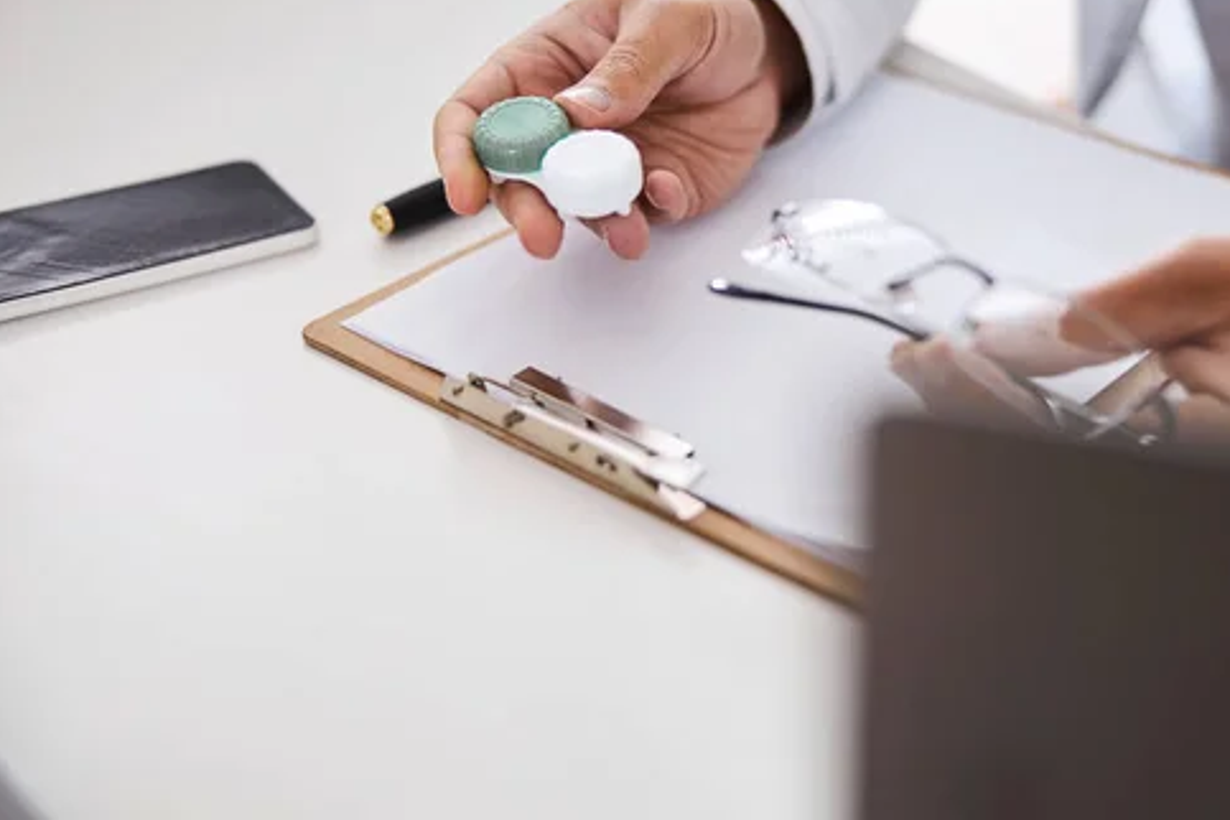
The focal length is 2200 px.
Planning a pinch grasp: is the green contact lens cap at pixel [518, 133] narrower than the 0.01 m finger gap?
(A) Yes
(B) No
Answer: B
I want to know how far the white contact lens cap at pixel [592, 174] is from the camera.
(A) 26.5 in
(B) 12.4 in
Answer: A
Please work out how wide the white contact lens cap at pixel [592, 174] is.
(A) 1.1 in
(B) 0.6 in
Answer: A
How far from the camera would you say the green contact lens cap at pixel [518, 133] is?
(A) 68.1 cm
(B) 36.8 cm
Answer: A
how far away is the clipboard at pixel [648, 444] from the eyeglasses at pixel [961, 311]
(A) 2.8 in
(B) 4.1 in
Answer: B
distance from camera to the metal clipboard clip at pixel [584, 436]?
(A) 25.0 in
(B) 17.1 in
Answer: A
